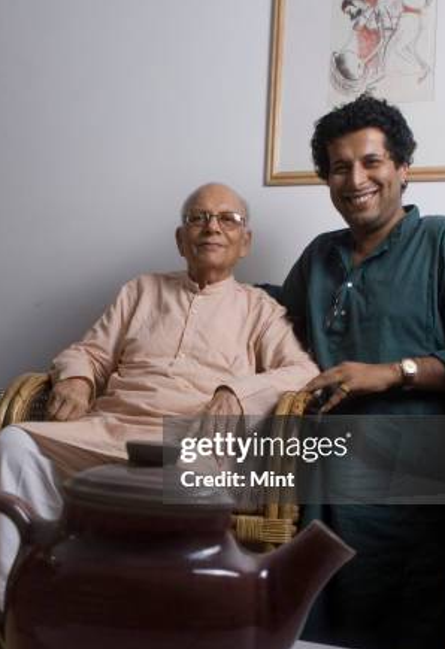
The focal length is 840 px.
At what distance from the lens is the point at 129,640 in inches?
22.0

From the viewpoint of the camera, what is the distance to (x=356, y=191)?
2277mm

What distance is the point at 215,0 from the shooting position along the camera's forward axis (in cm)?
297

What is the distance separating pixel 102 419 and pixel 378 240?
2.96ft

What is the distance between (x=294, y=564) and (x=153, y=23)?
9.00ft

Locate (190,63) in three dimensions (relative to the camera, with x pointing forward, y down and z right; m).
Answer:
(2.97, -0.93, -0.11)

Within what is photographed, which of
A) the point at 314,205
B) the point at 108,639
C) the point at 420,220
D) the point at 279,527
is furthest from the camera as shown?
the point at 314,205

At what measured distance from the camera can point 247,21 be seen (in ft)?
9.56

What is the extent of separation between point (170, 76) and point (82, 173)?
0.48 meters

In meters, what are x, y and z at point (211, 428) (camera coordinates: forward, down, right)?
(2.02, 0.25, -0.03)

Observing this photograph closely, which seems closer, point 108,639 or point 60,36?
point 108,639

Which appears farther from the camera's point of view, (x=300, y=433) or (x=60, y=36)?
(x=60, y=36)

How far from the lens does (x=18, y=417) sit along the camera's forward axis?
2145mm

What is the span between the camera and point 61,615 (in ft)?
1.88

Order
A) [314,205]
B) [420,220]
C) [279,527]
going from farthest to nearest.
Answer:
[314,205] > [420,220] > [279,527]

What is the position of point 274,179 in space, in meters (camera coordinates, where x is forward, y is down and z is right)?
(2.81, -0.49, 0.17)

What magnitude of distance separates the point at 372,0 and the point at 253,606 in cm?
257

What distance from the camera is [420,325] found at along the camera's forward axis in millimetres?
2150

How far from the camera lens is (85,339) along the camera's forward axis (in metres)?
2.49

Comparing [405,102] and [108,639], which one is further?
[405,102]

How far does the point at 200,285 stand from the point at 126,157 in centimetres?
80

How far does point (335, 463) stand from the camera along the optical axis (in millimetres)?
2040

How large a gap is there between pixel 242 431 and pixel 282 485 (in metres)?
0.20
